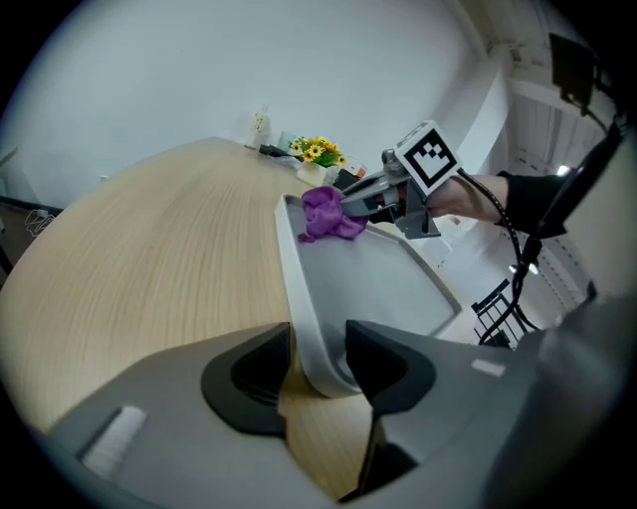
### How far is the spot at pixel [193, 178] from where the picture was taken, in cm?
About 19.9 centimetres.

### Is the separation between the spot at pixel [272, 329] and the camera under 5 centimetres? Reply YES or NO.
NO.

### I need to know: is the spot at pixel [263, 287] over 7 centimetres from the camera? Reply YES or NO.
YES.

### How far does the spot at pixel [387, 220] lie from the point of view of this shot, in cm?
About 25.0 centimetres.

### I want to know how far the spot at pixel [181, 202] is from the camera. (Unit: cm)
About 14.7 centimetres.

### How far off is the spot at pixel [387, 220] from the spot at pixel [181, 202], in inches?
About 12.4 inches.

